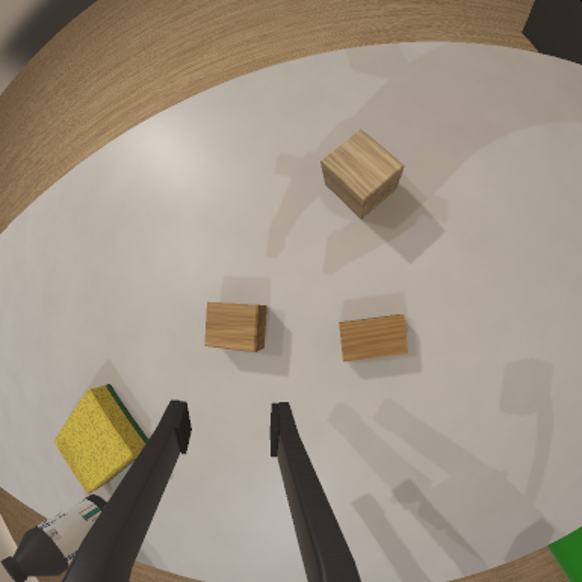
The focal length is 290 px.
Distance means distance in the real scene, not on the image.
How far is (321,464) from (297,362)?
81mm

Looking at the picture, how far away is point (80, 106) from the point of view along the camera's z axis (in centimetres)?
137.4

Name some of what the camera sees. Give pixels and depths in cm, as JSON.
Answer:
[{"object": "sponge", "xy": [100, 437], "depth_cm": 18.9}, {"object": "block", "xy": [236, 327], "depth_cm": 18.1}, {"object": "bottle", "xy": [53, 541], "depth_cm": 12.6}]

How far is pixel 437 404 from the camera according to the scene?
0.17 meters

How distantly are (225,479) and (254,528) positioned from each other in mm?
56

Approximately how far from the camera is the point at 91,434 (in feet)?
0.63

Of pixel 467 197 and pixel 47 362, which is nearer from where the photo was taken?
pixel 467 197

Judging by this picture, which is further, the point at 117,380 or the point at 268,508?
the point at 117,380

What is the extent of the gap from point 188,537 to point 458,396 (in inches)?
11.00

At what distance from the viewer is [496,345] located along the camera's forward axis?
16.8 centimetres

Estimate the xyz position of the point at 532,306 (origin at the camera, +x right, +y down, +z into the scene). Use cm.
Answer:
(18.4, 0.6, 16.4)

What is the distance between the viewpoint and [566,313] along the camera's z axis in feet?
0.51

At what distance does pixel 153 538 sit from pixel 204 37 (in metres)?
2.09

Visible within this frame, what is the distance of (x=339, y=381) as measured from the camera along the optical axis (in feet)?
0.62

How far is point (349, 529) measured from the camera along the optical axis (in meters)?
0.17

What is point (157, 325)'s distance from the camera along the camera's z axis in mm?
217

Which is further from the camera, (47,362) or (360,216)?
(47,362)

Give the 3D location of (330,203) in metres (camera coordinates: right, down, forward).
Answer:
(0.029, -0.063, 0.198)
